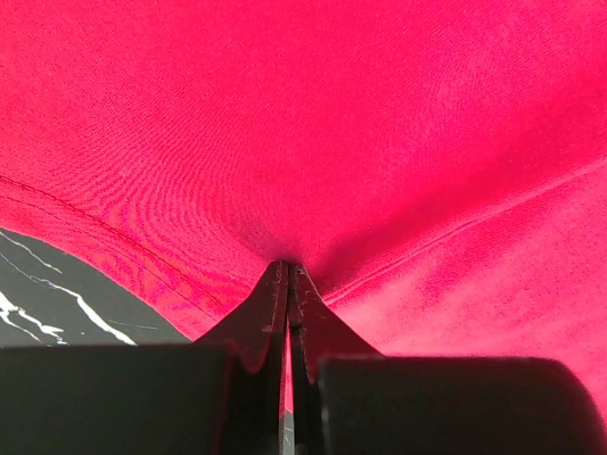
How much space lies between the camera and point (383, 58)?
0.330 ft

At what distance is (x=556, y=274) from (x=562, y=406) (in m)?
0.12

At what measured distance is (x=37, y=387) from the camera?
0.03 m

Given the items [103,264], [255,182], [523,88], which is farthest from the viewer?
[103,264]

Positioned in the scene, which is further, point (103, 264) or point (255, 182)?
point (103, 264)

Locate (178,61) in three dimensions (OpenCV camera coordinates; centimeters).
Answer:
(-3.1, -4.1, 10.7)

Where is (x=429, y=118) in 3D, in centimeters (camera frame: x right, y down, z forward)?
(3.1, -2.7, 10.8)

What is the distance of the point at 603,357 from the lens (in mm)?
152

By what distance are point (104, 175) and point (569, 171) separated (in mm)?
127

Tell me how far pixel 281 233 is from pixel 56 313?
0.13 meters

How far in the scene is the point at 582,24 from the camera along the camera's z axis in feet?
0.30

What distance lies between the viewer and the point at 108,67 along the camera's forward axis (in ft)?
0.36

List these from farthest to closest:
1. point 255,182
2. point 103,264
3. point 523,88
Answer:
point 103,264, point 255,182, point 523,88

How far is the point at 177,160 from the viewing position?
4.92 inches

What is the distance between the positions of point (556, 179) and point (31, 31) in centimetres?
13.4

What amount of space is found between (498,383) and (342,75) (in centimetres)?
8.6

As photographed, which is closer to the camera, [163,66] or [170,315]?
[163,66]

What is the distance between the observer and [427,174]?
118mm

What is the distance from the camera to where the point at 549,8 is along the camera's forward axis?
0.09 meters

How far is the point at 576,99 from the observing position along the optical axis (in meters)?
0.10

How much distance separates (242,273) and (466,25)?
9.9 centimetres

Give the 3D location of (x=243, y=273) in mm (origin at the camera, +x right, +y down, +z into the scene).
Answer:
(-21, 16, 151)

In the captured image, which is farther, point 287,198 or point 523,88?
point 287,198
